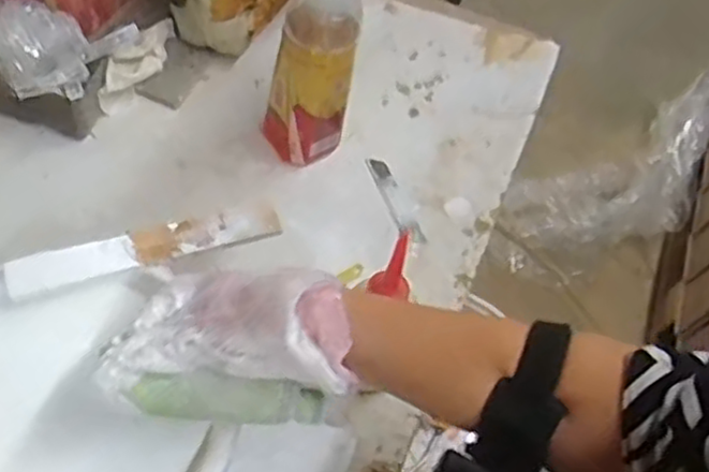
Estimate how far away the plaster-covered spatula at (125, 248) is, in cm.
55.5
